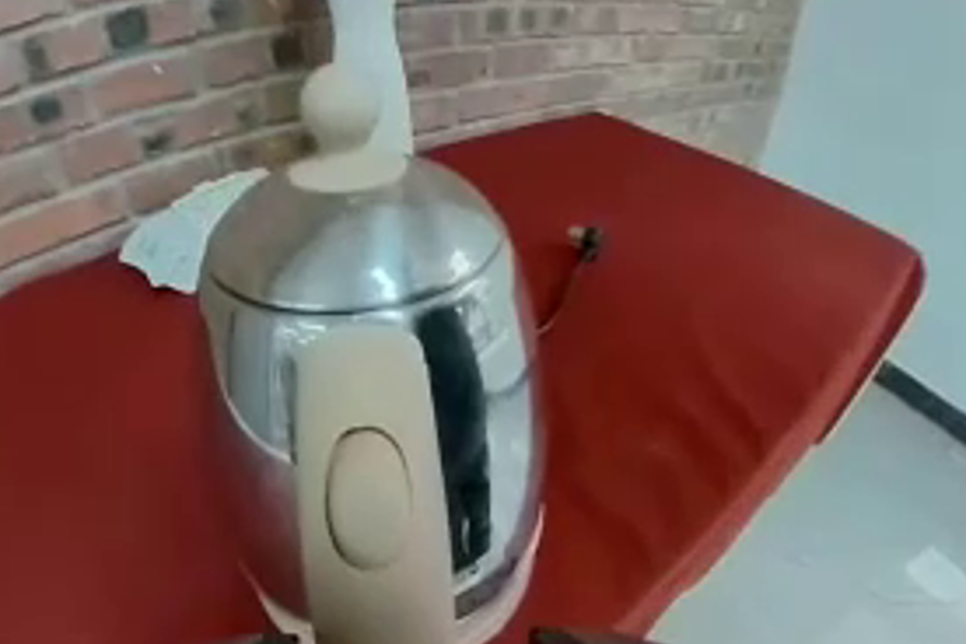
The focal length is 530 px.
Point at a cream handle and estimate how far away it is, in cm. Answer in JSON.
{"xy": [369, 463], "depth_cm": 10.9}
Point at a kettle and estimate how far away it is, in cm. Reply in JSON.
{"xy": [369, 313], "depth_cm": 13.9}
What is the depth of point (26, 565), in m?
0.283
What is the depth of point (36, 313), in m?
0.486
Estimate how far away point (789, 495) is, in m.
1.124
